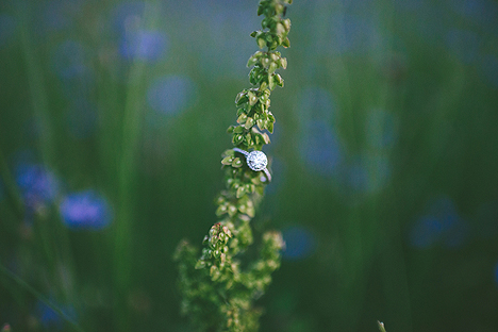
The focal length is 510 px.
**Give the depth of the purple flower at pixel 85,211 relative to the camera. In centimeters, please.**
35.6 centimeters

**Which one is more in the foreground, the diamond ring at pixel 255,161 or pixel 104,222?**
the diamond ring at pixel 255,161

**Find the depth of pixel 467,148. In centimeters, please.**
44.2 centimeters

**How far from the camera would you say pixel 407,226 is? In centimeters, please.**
39.1 centimeters

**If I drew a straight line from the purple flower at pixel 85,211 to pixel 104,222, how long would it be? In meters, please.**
0.018 meters

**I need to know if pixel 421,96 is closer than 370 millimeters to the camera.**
no

